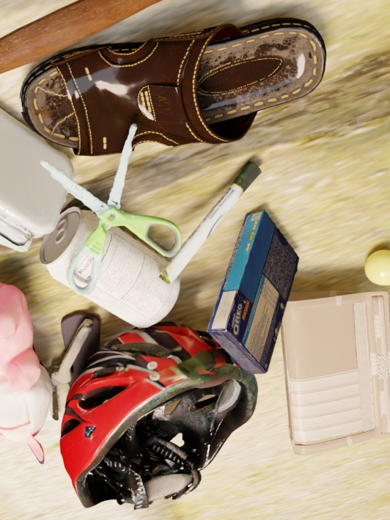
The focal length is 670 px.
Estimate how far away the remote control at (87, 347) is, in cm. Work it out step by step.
Edges: (65, 315), (77, 377)
Real size parallel to the image plane ≈ 7.6 cm
Size in the image = √((77 − 65)² + (377 − 315)²) = 63 px
Distance = focal length × real size ÷ size in the image = 670 × 7.6 ÷ 63 = 80.8 cm
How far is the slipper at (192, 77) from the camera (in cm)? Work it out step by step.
Edges: (21, 112), (325, 66)
Real size parallel to the image plane ≈ 26.3 cm
Size in the image = √((325 − 21)² + (112 − 66)²) = 307 px
Distance = focal length × real size ÷ size in the image = 670 × 26.3 ÷ 307 = 57.4 cm
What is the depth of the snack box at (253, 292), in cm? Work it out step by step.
Edges: (274, 222), (234, 360)
Real size parallel to the image plane ≈ 14.6 cm
Size in the image = √((274 − 234)² + (360 − 222)²) = 144 px
Distance = focal length × real size ÷ size in the image = 670 × 14.6 ÷ 144 = 67.9 cm
